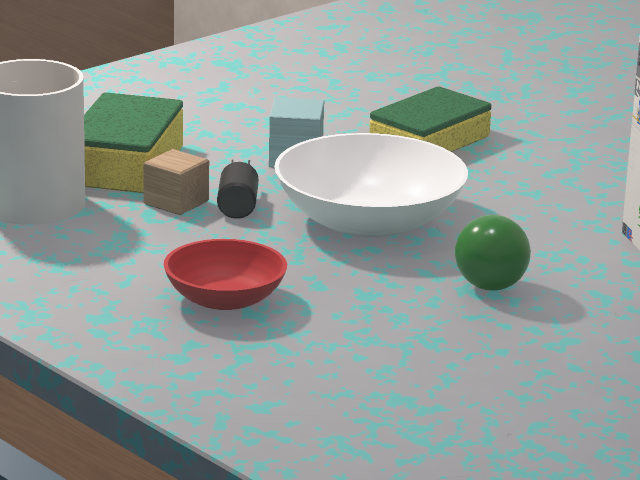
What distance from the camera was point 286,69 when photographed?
2.003m

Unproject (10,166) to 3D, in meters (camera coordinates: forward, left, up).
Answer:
(1.662, 0.226, 0.054)

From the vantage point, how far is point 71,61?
14.481 ft

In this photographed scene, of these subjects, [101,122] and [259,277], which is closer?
[259,277]

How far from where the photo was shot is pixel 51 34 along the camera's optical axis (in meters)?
4.555

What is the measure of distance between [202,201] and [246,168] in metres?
0.042

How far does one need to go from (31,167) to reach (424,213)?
0.289 metres

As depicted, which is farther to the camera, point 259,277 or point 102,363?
point 259,277

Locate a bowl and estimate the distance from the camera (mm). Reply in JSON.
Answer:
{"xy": [370, 182], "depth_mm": 1746}

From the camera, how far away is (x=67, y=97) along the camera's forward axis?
1.654 m

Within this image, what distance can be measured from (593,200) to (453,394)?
1.140 ft

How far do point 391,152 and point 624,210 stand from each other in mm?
188

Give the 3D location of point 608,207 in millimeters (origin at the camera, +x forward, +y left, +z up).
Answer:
(1741, -221, 25)

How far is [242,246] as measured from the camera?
1600 millimetres

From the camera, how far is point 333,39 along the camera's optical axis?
2.080 m

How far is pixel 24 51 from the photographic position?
4458 millimetres

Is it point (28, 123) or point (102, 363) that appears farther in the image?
point (28, 123)

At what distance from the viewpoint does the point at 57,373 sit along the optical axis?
147.1 cm

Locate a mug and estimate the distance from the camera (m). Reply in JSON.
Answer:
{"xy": [41, 141], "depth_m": 1.655}
